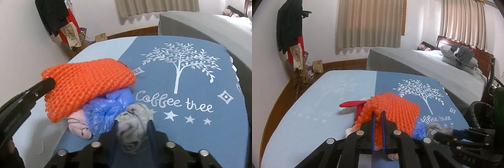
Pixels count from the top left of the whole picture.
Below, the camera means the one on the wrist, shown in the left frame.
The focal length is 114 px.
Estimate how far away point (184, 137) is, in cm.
12.9
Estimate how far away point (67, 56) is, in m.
1.47
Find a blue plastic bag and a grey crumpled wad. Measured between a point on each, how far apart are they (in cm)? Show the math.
Blue plastic bag: at (105, 111), depth ≈ 14.5 cm
Grey crumpled wad: at (133, 128), depth ≈ 11.7 cm
Gap across the image ≈ 3.9 cm
Depth gap = 14.5 - 11.7 = 2.8 cm
Straight-line distance = sqrt(gap across the image^2 + depth gap^2) = sqrt(3.9^2 + 2.8^2) = 4.8 cm
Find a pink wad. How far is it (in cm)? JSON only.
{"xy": [77, 124], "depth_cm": 14.3}
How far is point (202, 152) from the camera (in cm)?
6.4
